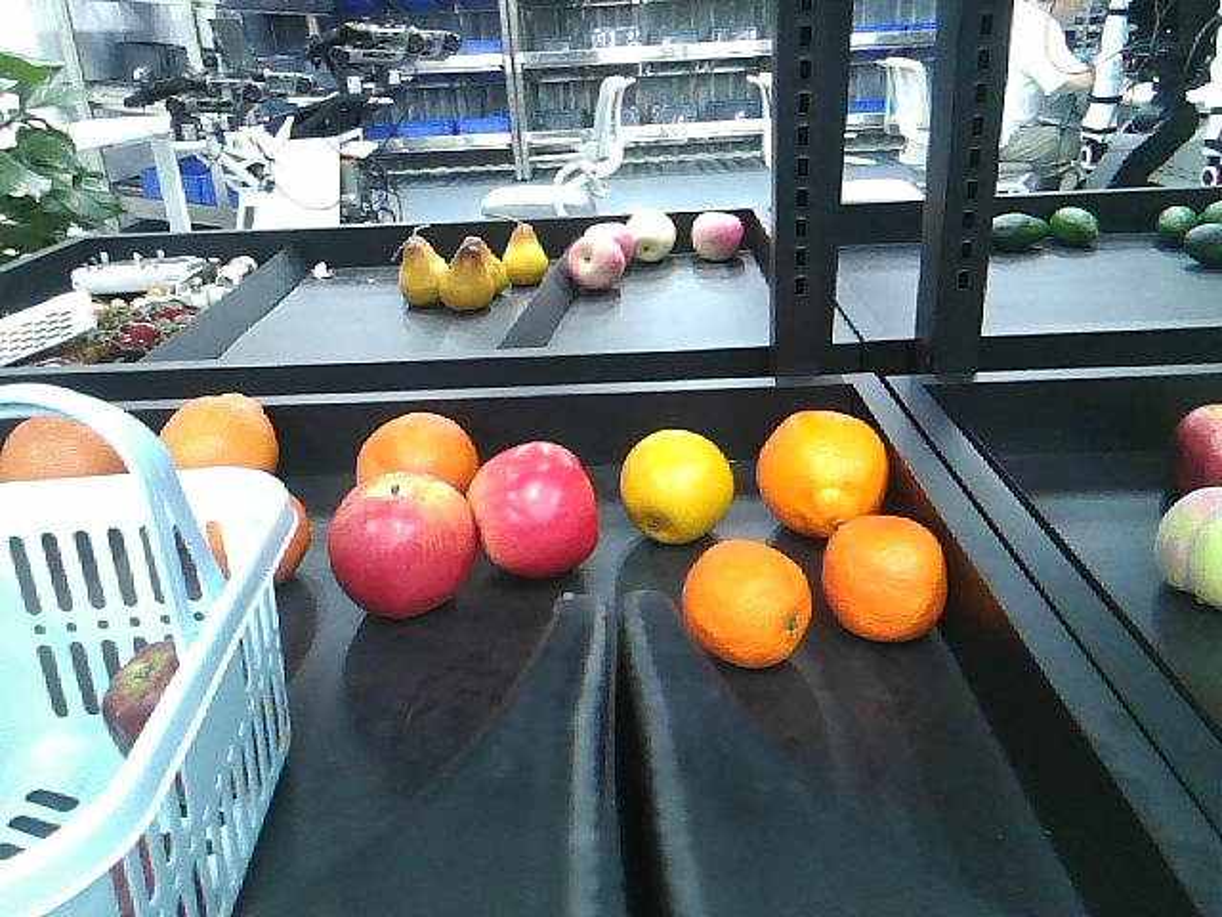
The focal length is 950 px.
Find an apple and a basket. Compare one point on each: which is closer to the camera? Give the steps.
Apple: at (401, 539), depth ≈ 59.5 cm
Basket: at (193, 830), depth ≈ 36.1 cm
Depths: 36.1 < 59.5
Answer: basket
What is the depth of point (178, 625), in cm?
35.6
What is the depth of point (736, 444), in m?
0.83
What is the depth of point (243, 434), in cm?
77.3
